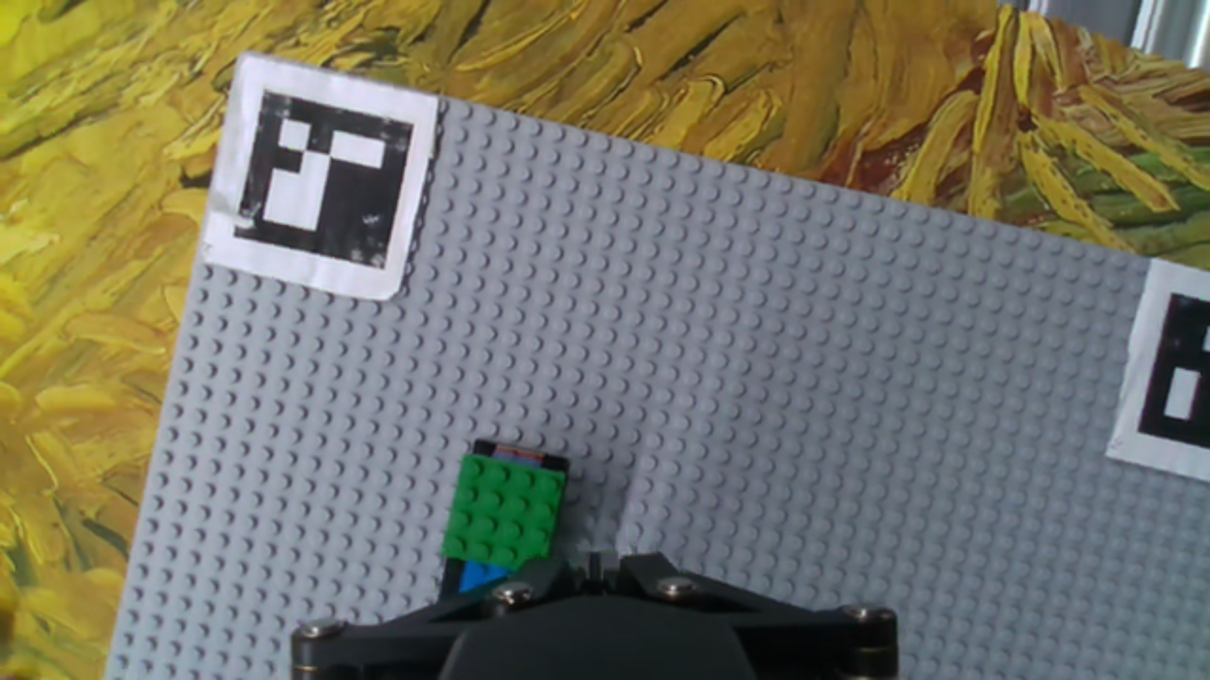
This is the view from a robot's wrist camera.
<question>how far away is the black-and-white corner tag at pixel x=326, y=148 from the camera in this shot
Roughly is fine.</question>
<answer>11 inches</answer>
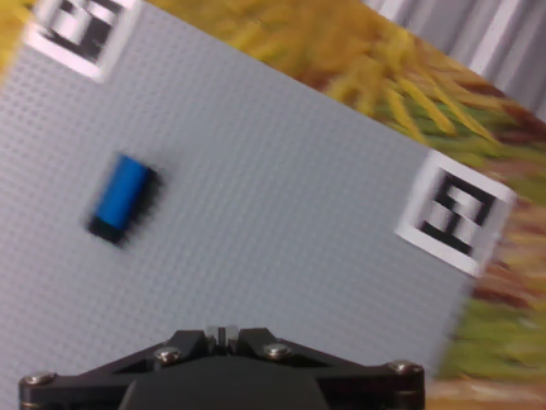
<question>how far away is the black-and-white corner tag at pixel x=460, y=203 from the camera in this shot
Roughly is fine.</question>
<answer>17 inches</answer>
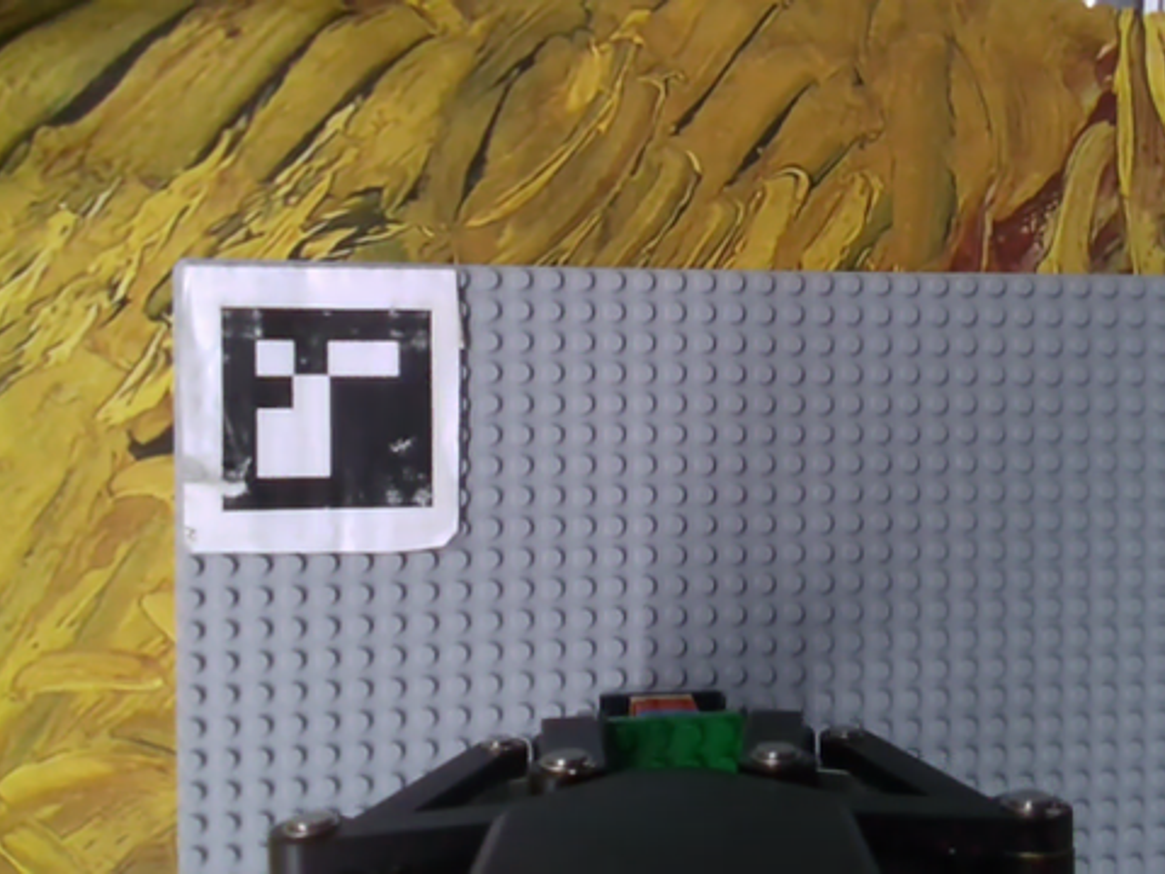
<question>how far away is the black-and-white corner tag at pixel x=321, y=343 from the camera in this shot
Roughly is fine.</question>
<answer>11 inches</answer>
